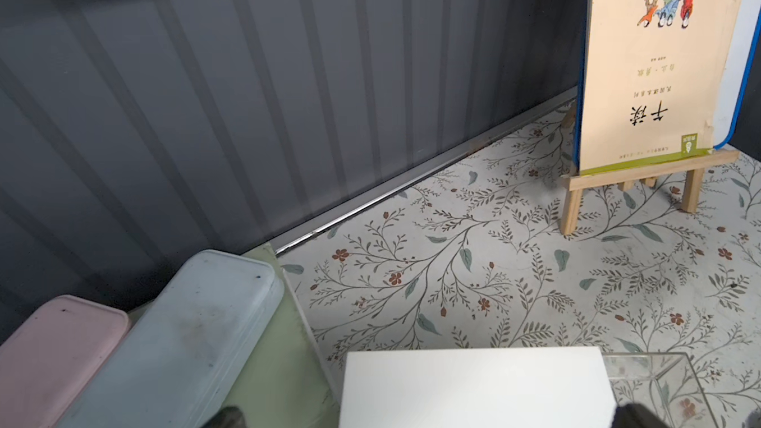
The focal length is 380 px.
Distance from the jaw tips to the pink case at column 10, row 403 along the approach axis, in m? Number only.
0.109
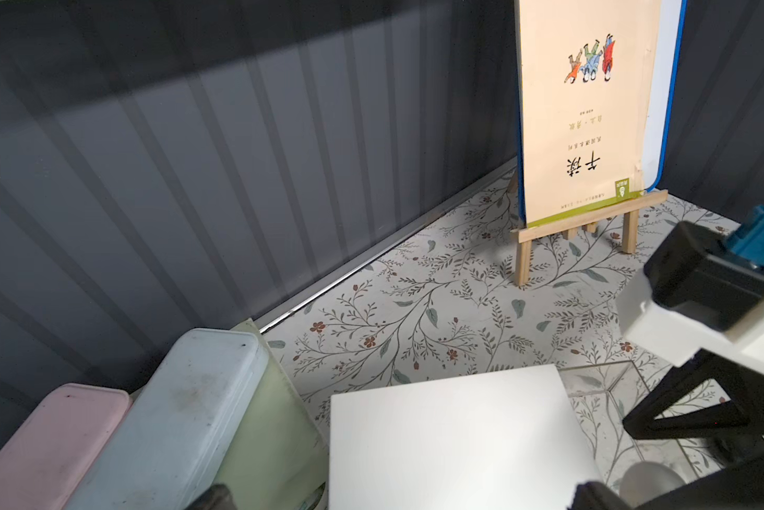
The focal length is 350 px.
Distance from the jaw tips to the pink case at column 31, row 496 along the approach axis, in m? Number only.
0.103
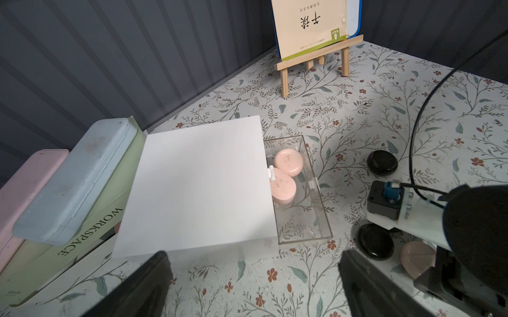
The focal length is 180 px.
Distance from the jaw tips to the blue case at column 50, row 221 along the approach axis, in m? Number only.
0.110
